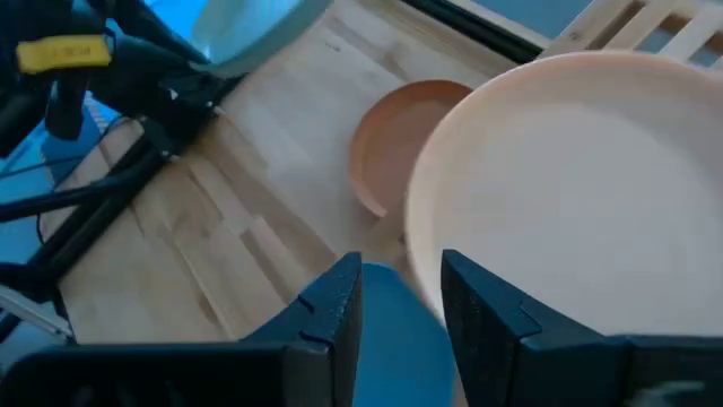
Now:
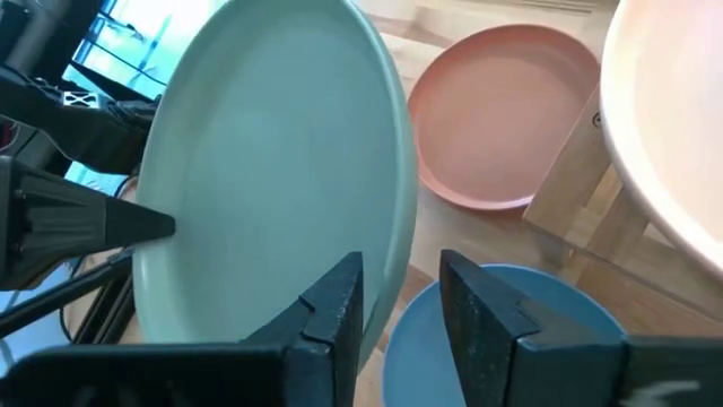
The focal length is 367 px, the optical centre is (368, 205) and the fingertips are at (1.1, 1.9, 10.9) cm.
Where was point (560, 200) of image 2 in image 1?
[389, 229]
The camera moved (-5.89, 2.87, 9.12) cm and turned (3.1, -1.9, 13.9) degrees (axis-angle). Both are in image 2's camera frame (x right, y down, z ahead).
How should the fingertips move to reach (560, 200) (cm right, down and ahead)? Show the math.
Match in image 1: (389, 229)
Lens distortion: small
With the camera's turn undone = (389, 229) rotated by (-3.1, 1.9, -13.9) degrees = (409, 242)
Shift in x = 409 - 560 = -151 px
Pixels from centre = 409 - 368 = 41 px
Depth = (focal length * move right - pixels from centre * move ahead) / shift = (367 * (-5.89) - 41 * 9.12) / (-151) = (-2161.63 - 373.92) / (-151) = -2535.55 / (-151) = 16.8 cm
Right of the camera = (x - centre x) * depth / focal length = (560 - 368) * 16.8 / 367 = 8.8 cm
Down from the camera = (y - centre y) * depth / focal length = (200 - 205) * 16.8 / 367 = -0.2 cm
From the fingertips = (right, down, depth) - fingertips = (8.8, -0.2, 16.8) - (1.1, 1.9, 10.9) = (7.7, -2.1, 5.9) cm
Would closing now pinch that exact spot? no
